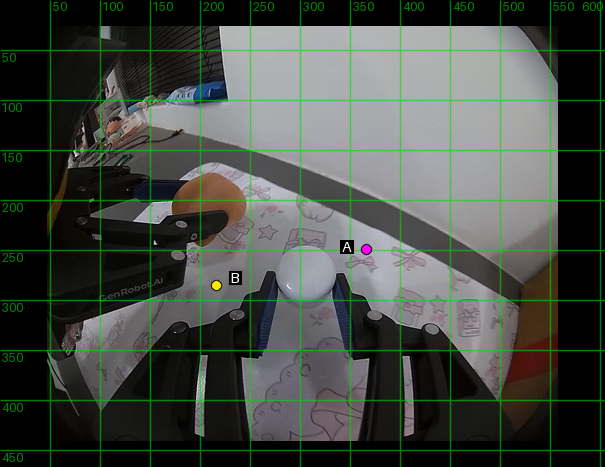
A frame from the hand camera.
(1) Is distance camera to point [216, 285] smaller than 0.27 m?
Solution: yes
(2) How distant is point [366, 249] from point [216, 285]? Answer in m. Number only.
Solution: 0.147
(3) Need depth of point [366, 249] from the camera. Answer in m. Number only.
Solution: 0.185
